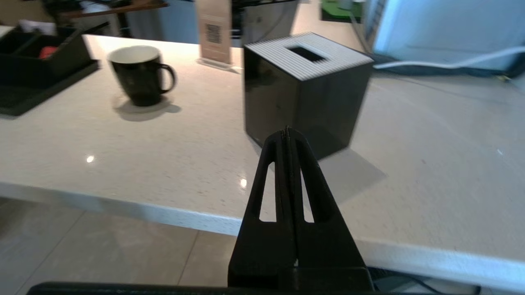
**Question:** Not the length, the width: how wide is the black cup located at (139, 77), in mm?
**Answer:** Approx. 87 mm.

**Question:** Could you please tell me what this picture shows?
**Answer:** The picture shows a black gripper in front of a light countertop, on which there are a dark mug on a saucer, a dark box-shaped object with a striped top, and a small upright sign or card.

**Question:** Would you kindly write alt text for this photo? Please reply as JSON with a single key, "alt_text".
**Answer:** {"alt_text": "A robot gripper in front of a pale countertop holding a dark mug on a saucer and a black box-shaped object with a light, striped top."}

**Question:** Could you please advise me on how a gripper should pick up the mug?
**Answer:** Please grip it gently by the handle or around its sides and keep it upright in case there is liquid inside.

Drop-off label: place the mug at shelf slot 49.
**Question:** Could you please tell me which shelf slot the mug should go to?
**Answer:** The mug should go to shelf slot 49.

